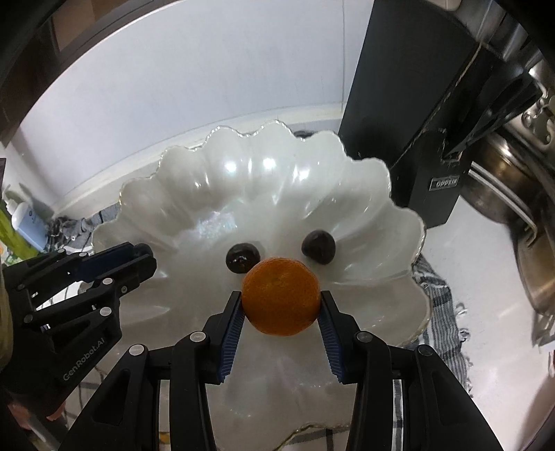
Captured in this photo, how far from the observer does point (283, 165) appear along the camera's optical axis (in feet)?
0.712

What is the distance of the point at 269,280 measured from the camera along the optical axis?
0.108 metres

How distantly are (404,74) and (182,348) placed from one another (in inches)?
8.02

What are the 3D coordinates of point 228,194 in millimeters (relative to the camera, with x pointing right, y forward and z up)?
(-58, 232, 49)

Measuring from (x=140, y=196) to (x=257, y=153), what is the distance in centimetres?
14.0

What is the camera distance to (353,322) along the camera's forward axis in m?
0.086

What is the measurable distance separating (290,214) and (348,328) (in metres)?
0.146

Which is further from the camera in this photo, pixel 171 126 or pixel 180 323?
pixel 171 126

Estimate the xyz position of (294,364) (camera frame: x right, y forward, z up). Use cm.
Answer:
(1.0, 13.9, -9.3)

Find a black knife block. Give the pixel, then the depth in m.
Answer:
[416,103], 0.103 m

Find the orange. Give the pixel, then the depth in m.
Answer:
[280,295], 0.104 m

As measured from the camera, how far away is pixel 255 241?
20.5 cm

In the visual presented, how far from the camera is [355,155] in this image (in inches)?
8.94

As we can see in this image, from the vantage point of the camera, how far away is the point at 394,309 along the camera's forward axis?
0.117 meters

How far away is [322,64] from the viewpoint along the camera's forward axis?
20.3 cm

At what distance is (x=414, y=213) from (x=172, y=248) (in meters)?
0.226

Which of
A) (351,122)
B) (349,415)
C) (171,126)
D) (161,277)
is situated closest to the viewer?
(349,415)

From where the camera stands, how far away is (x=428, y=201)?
0.164 metres
